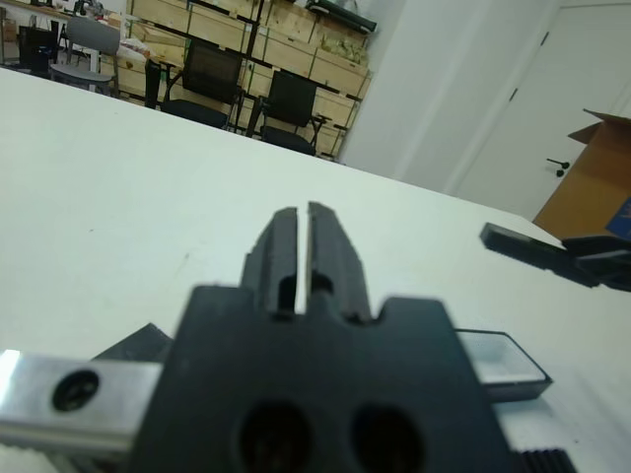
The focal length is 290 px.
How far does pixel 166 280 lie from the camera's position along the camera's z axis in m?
0.209

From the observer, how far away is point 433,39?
9.006 feet

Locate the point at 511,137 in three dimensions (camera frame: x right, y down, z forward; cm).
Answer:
(196.1, -94.4, 269.3)

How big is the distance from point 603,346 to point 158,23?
4.166 m

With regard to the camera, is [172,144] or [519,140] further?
[519,140]

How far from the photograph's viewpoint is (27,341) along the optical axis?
14.2cm

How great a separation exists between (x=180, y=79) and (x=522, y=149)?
10.914 ft

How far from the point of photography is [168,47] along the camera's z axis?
10.469 ft

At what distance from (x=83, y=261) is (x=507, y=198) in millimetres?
3122

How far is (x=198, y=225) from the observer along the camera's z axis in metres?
0.288

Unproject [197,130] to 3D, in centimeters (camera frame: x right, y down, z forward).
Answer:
(-22.0, -23.0, 61.7)

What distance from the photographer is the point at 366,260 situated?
0.332 m

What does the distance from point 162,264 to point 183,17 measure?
12.806ft

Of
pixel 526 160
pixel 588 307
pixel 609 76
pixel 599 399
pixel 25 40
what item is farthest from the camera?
pixel 25 40

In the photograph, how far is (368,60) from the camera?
3213 millimetres

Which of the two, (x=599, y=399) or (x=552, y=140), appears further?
(x=552, y=140)

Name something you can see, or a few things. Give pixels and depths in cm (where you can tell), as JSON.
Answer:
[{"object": "open cardboard box", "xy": [592, 167], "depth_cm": 172.9}, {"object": "grey chair", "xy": [85, 44]}, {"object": "white door", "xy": [552, 107], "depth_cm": 236.7}]

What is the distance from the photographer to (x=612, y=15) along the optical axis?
1.991 m
